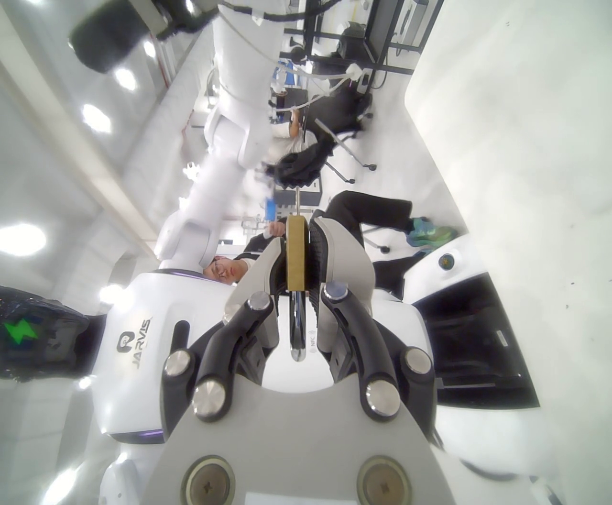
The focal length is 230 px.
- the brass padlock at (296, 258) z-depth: 3.9 in
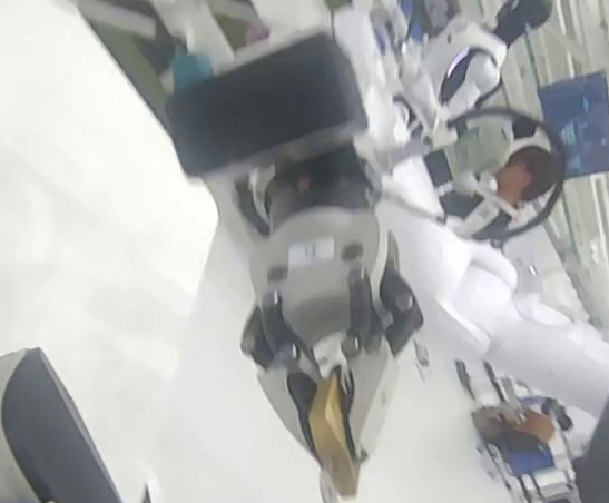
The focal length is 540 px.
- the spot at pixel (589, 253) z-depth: 220.2 in
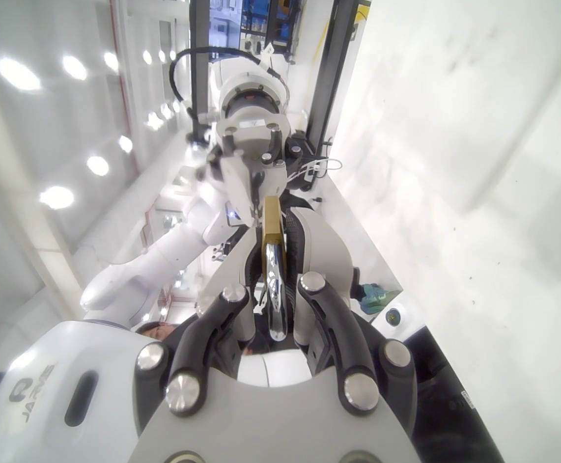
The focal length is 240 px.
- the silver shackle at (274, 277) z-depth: 4.1 in
